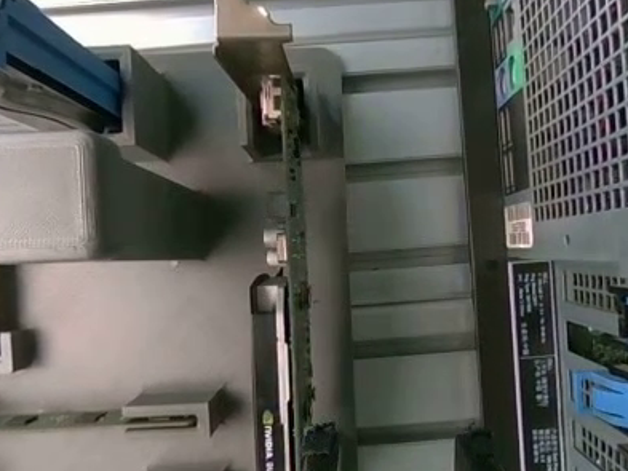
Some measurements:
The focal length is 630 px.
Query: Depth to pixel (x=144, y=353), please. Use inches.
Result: 11 in.
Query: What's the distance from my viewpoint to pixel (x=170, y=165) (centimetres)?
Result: I'd say 28 cm.
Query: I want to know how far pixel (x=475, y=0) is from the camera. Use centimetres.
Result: Roughly 26 cm from the viewpoint.
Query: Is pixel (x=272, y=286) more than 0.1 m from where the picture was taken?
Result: yep
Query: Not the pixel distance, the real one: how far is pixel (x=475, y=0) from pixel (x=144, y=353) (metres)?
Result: I get 0.21 m.
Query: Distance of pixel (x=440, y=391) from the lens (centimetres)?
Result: Close to 28 cm.
